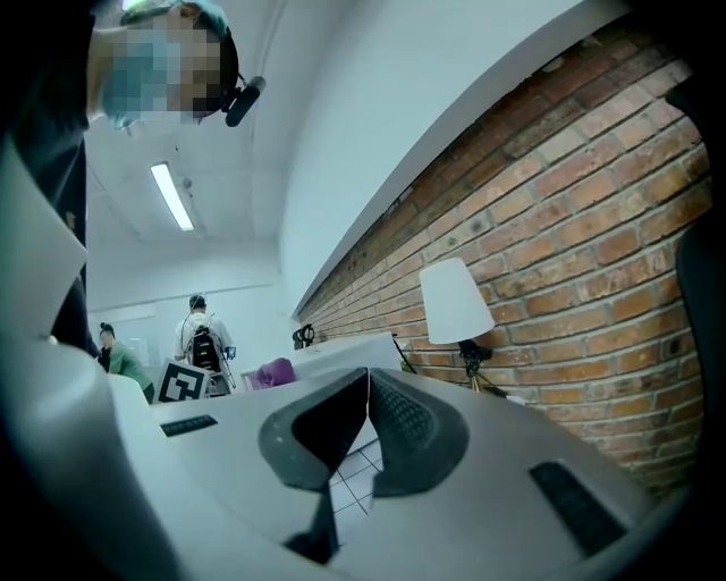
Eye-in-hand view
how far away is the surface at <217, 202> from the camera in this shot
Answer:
1.88 m.
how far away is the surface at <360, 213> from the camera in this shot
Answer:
0.61 m.
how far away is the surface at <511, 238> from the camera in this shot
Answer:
0.33 m.
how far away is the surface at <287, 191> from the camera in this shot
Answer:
1.86 m.
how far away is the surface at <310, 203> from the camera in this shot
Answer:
1.10 m.
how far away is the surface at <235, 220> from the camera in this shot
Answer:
2.37 m.
